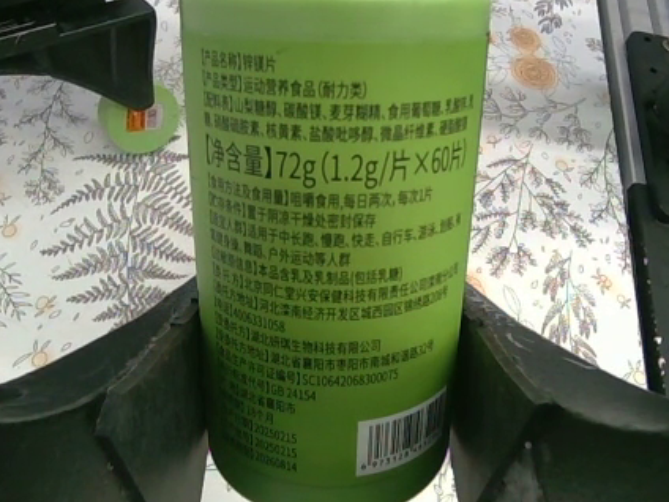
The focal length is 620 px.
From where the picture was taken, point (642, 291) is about 40.6 centimetres away.
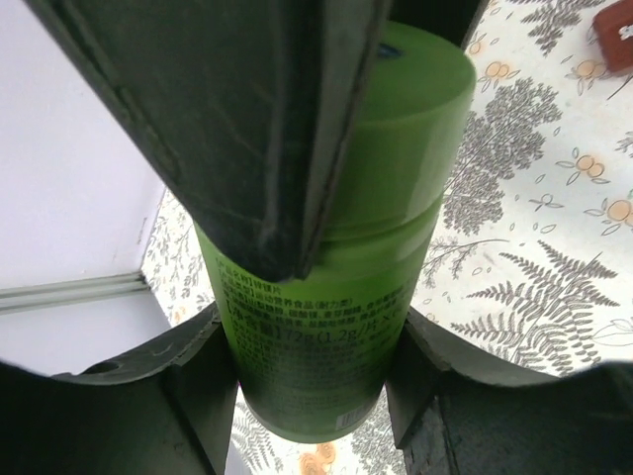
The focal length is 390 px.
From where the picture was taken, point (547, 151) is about 26.7 centimetres away.
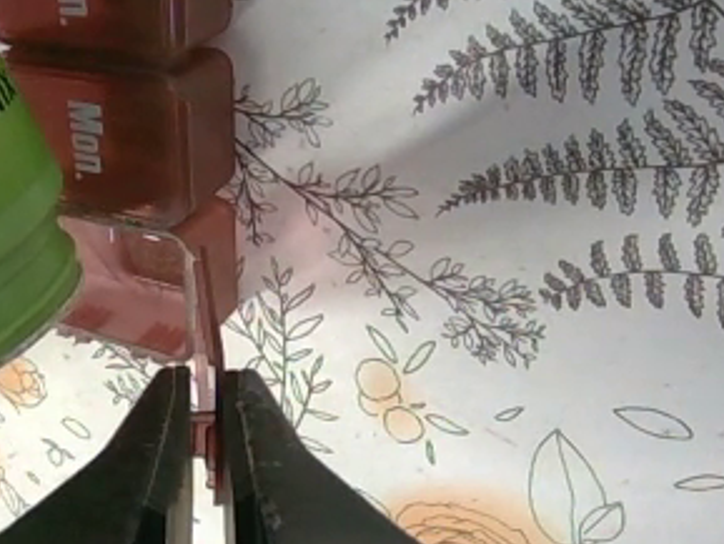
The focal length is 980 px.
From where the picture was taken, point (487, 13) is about 15.5 centimetres away.
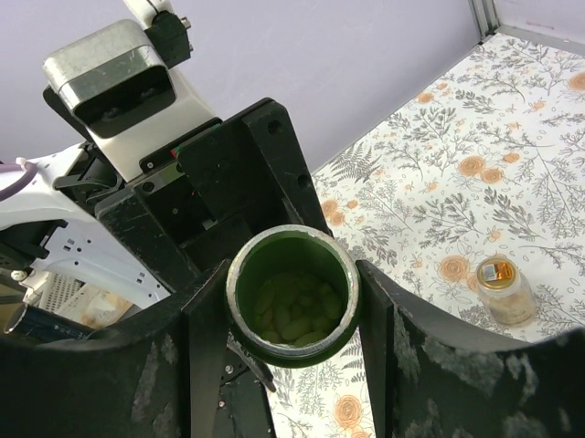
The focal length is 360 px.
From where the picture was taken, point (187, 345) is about 8.7 centimetres away.
